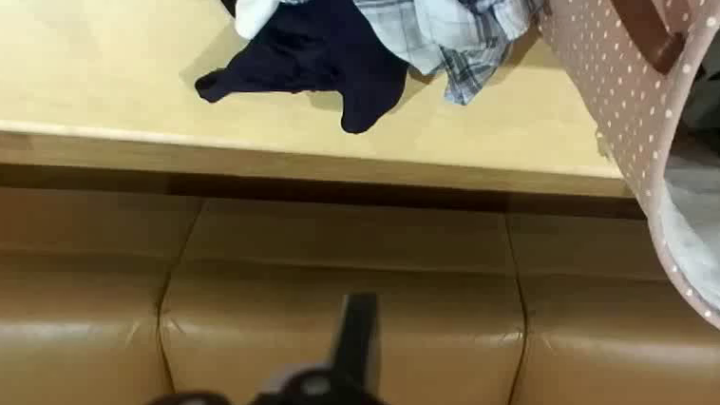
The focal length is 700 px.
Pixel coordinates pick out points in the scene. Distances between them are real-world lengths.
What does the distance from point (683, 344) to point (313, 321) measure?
62.4 centimetres

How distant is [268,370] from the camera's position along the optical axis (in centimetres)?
117.0

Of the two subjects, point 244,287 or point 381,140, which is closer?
point 381,140

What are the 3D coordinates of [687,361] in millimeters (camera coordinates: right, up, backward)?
(559, -271, -1123)

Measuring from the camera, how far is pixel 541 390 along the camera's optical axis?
3.865ft

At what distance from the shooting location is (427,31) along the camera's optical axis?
0.694m

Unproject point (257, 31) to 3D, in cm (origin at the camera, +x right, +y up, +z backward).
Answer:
(-11.0, 18.8, -80.5)

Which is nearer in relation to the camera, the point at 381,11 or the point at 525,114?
the point at 381,11

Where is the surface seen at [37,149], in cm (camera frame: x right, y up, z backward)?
(-64.2, 10.2, -150.0)

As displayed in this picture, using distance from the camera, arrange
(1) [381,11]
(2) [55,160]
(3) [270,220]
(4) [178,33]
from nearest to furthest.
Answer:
(1) [381,11] → (4) [178,33] → (3) [270,220] → (2) [55,160]

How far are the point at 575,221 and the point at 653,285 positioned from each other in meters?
0.219

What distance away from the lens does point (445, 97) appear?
0.809 m

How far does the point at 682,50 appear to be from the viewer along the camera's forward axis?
37.4 cm

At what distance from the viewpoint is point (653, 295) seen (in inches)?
46.63

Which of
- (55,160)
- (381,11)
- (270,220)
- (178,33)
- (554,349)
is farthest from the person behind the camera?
(55,160)

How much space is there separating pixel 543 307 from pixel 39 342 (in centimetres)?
81.2

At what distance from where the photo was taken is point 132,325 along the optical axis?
1141mm

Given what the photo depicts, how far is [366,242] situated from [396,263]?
83mm

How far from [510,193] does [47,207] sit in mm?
886

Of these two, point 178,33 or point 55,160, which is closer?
point 178,33

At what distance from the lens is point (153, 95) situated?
0.910 meters

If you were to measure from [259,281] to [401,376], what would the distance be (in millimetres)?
288

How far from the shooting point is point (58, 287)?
117.6cm
